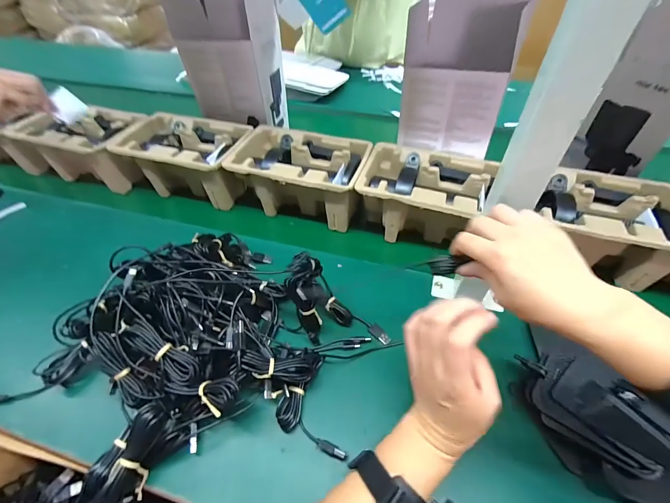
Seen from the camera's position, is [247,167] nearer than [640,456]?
No

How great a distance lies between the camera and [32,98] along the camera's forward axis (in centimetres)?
51.9

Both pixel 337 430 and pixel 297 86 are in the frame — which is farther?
pixel 297 86

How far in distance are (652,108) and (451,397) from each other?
55.6cm

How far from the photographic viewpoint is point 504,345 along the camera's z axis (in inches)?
16.06

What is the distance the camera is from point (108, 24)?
209.5 centimetres

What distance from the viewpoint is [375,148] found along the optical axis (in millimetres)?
556

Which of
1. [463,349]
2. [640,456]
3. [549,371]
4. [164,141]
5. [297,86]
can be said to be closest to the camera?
[463,349]

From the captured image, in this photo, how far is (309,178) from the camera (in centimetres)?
50.8

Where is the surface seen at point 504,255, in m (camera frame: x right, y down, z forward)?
(0.145, 0.003, 0.274)

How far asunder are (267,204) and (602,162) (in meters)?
0.595

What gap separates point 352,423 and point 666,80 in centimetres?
63.5

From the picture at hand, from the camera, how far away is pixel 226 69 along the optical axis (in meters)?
0.631

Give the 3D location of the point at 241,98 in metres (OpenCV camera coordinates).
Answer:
(-0.192, -0.316, 0.664)

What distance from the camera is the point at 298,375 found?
1.209 ft

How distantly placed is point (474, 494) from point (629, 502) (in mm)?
141

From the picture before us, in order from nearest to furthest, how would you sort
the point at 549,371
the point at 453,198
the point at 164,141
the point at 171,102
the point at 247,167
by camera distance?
the point at 549,371 < the point at 453,198 < the point at 247,167 < the point at 164,141 < the point at 171,102

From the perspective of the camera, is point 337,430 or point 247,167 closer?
point 337,430

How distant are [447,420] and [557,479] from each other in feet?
0.645

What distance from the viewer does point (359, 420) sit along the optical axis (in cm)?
36.4

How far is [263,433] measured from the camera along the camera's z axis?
37.2 cm

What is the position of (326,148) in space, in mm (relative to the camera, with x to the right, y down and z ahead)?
(-15, -191, 597)

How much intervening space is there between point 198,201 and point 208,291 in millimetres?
323
